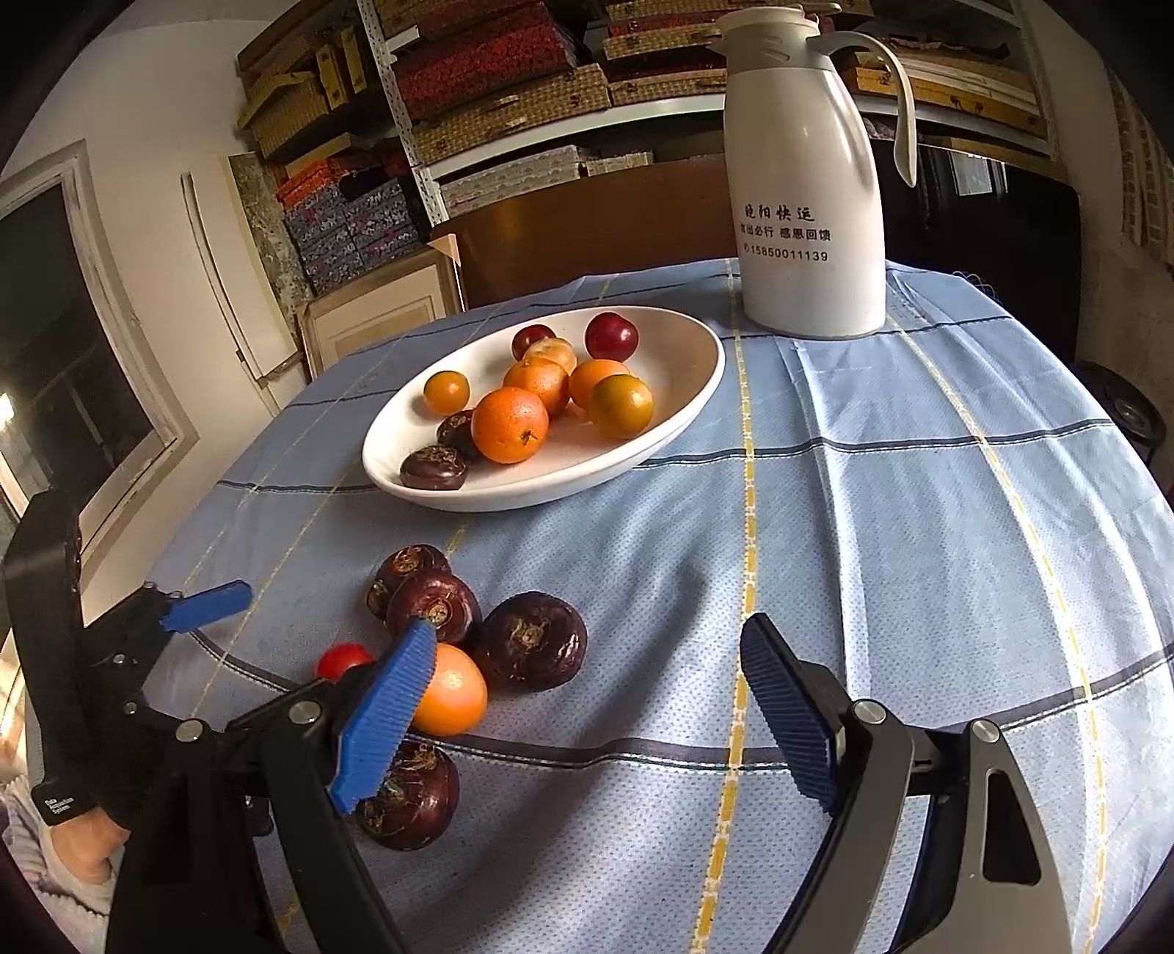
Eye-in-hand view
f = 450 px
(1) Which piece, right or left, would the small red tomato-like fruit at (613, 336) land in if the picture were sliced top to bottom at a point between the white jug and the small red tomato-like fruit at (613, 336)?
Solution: left
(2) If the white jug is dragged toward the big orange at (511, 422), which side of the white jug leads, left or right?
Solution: left
